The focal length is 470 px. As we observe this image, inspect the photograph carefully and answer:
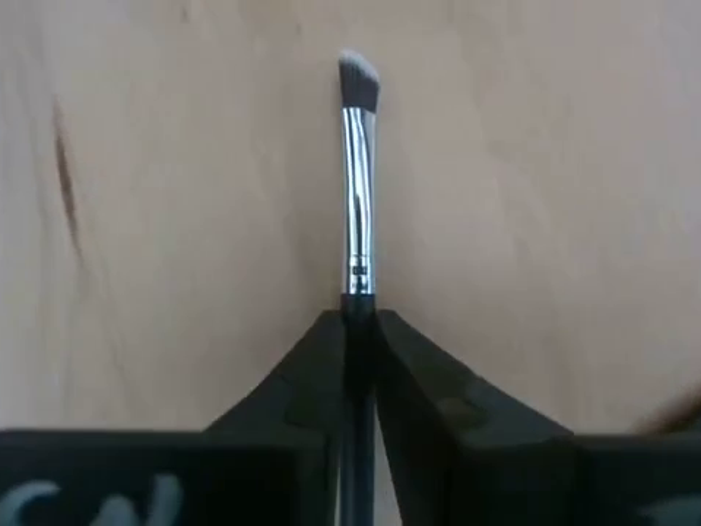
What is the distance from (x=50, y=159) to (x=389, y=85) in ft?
0.24

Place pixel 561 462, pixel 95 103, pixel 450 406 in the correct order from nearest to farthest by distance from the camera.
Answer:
pixel 561 462
pixel 450 406
pixel 95 103

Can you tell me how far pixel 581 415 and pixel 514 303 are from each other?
1.13 inches

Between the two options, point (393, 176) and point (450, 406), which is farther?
point (393, 176)

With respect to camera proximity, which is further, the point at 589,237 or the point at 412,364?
the point at 589,237

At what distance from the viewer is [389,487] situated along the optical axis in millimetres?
103

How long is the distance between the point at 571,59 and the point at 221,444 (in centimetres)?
10.5

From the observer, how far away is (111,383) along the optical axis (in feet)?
0.32

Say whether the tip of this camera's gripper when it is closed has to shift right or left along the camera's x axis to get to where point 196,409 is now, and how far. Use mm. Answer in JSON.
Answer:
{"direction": "left", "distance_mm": 35}

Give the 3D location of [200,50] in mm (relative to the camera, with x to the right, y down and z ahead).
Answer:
(-31, -44, 97)

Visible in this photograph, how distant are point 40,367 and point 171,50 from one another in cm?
7.3

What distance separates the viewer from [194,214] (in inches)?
3.85

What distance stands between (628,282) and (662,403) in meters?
0.03

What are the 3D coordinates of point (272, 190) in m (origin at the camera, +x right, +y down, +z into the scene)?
(-0.017, -0.015, 0.099)

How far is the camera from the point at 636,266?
10.6 centimetres

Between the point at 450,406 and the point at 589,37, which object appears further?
the point at 589,37

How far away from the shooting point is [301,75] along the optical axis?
9.9 cm

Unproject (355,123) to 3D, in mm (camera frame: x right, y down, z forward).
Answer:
(1, -29, 100)

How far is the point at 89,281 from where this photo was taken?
9.6 centimetres

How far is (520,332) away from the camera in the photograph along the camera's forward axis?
0.10 metres

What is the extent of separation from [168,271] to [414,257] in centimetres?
5.2

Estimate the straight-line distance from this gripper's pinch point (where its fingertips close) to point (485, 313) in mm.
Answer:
29

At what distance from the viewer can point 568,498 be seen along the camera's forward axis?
0.139 feet

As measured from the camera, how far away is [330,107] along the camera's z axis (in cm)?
9.9

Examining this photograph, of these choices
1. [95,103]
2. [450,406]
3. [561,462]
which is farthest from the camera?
[95,103]

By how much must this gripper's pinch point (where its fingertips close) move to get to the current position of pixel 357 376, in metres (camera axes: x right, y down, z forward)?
(-0.001, 0.004, -0.010)
